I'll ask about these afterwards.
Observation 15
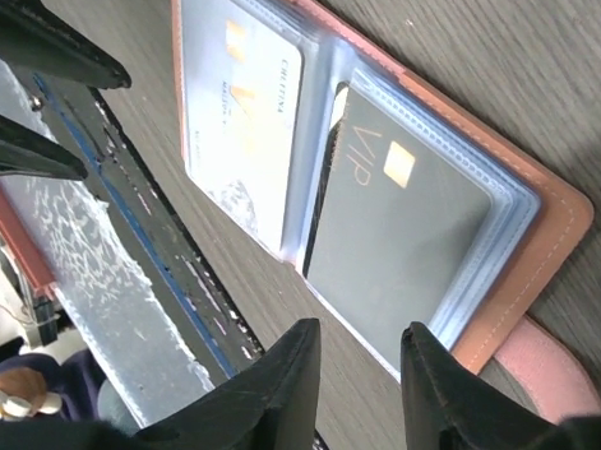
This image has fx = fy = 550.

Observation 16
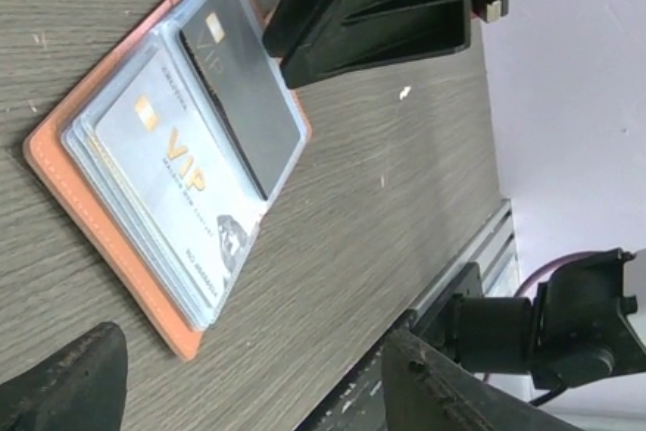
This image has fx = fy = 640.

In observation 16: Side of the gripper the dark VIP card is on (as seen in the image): left
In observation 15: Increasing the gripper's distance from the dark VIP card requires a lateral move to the left.
